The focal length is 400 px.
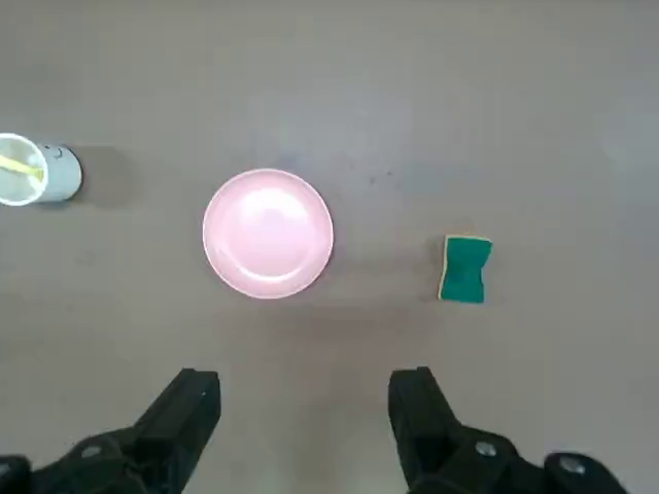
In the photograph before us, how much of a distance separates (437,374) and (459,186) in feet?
1.018

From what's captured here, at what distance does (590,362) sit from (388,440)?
364 millimetres

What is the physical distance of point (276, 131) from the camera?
610 millimetres

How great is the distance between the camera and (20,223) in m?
0.632

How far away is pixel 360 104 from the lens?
604 mm

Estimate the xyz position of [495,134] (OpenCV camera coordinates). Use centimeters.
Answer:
(25.1, -18.0, 61.0)

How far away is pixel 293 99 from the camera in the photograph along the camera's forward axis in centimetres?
60.3

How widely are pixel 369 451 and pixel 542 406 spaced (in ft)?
0.999

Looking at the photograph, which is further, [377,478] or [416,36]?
[377,478]

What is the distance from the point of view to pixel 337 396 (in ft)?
2.197

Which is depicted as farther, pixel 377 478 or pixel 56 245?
pixel 377 478

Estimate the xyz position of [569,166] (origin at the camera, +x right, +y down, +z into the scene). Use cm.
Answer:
(37.0, -13.3, 61.7)

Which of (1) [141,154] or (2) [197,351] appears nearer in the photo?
(1) [141,154]

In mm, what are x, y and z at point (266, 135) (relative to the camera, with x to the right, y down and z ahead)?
(-102, -178, 611)

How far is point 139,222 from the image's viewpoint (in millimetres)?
631

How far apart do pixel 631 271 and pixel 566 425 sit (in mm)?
282

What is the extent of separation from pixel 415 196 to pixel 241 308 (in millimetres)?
332

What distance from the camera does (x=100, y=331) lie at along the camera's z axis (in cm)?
65.6

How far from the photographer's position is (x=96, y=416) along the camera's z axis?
0.678 metres

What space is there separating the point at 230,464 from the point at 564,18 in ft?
2.929

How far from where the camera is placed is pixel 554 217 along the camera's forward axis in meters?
0.628
